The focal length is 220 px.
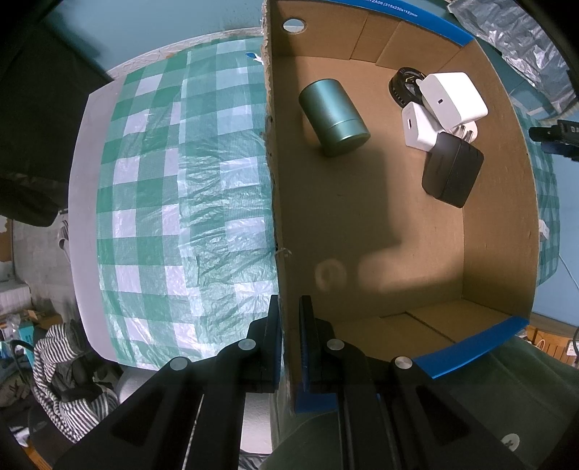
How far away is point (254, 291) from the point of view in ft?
0.651

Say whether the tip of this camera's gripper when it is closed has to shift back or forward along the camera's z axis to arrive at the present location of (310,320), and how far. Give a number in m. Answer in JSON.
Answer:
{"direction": "back", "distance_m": 0.035}

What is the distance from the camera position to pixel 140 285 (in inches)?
7.62

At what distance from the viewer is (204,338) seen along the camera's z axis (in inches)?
7.80

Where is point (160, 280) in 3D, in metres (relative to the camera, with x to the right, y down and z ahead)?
(-0.128, 0.037, 0.195)

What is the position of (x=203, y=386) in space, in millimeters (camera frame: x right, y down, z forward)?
(-30, 51, 63)

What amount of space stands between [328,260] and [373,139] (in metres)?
0.132

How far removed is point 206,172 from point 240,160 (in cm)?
3.4

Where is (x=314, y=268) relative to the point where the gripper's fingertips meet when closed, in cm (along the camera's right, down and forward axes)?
(2.4, -1.2, 6.8)

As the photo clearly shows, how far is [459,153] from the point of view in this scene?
0.140 metres

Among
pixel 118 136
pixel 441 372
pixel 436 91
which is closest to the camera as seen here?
pixel 441 372

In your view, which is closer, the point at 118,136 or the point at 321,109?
the point at 321,109

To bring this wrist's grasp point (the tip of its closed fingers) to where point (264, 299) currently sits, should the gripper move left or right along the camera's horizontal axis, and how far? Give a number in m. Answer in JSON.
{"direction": "left", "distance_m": 0.021}

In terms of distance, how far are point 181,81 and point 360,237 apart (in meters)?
0.266

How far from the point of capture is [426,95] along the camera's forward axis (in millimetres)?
140

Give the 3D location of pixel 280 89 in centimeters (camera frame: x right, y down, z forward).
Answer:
(-0.7, -16.0, 19.0)

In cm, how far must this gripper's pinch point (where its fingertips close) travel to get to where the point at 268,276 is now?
7.0

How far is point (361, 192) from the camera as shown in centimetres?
19.8

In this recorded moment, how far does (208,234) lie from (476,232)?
28.8cm

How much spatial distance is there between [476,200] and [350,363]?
0.791 ft

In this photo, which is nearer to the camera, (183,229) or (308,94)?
(308,94)

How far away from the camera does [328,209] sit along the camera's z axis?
0.647ft

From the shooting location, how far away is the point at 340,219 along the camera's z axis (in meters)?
0.198

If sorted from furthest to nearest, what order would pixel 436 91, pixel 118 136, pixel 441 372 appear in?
pixel 118 136 → pixel 436 91 → pixel 441 372

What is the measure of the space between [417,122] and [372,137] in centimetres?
5.3

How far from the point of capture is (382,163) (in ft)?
0.650

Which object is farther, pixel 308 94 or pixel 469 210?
pixel 469 210
